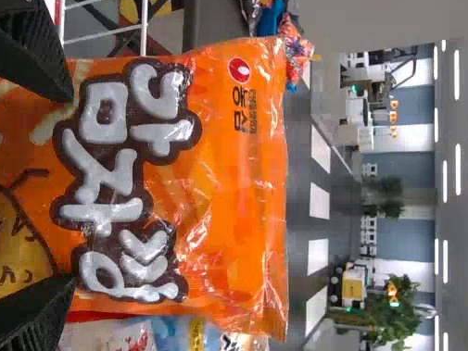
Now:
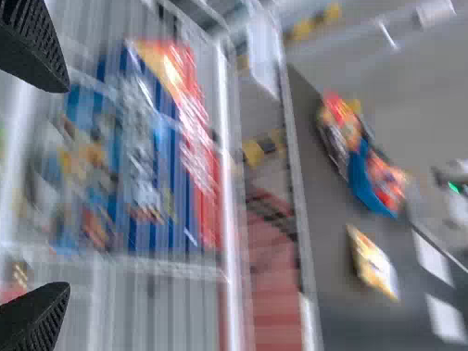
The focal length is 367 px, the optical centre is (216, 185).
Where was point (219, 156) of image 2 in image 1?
out of view
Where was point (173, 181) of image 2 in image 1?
out of view
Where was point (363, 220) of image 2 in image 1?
hidden
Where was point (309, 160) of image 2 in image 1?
[214, 4]
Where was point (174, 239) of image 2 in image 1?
out of view
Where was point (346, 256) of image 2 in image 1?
hidden
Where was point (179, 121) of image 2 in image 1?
out of view
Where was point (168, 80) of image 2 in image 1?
out of view
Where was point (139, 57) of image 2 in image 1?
out of view
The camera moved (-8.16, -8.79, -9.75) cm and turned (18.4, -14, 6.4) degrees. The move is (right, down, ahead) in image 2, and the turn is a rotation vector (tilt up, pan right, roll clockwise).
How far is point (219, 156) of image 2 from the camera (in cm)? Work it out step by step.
Match in image 1: out of view, so can't triangulate
Estimated depth ≈ 47.3 cm
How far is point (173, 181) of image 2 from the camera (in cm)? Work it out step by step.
Match in image 1: out of view, so can't triangulate
Estimated depth ≈ 43.3 cm
